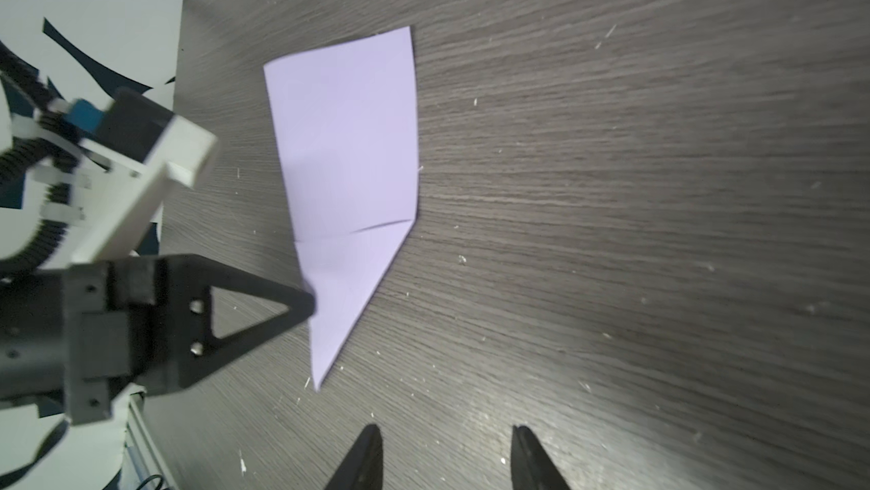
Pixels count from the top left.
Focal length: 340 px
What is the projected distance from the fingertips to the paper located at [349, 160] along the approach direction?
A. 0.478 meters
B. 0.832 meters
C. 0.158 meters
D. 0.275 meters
C. 0.158 meters
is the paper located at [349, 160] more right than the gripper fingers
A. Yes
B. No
B. No
